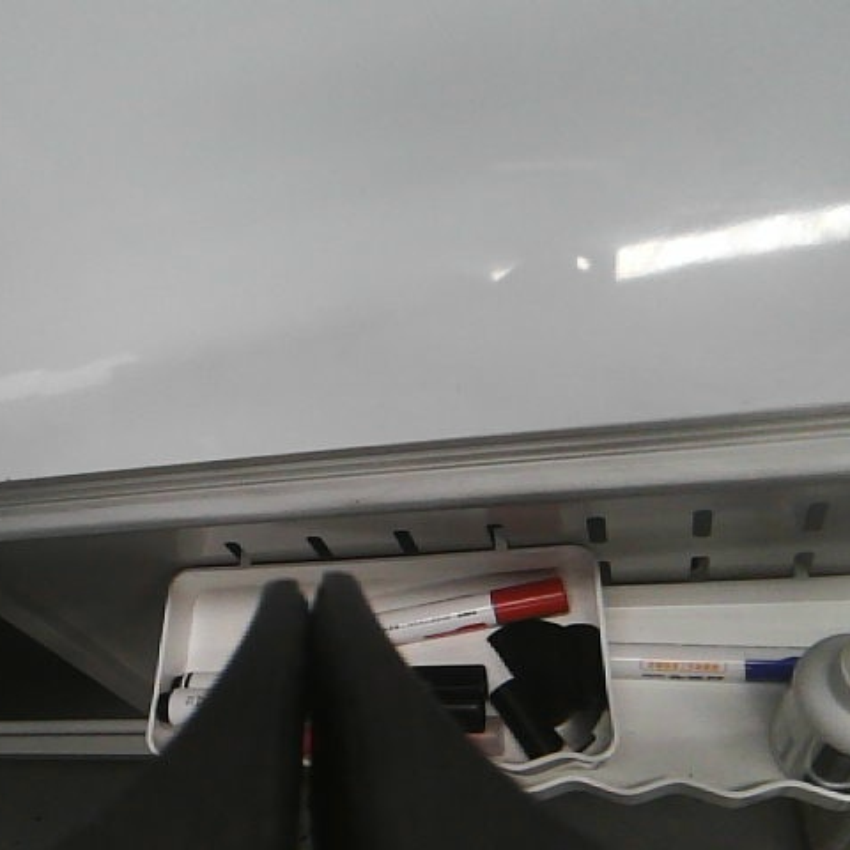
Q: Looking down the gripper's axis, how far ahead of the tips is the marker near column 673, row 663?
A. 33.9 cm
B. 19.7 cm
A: B
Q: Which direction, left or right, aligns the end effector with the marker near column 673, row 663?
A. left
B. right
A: B
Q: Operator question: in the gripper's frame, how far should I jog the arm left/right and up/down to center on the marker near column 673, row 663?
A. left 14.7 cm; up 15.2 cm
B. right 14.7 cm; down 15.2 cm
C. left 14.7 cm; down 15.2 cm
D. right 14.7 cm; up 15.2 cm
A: B
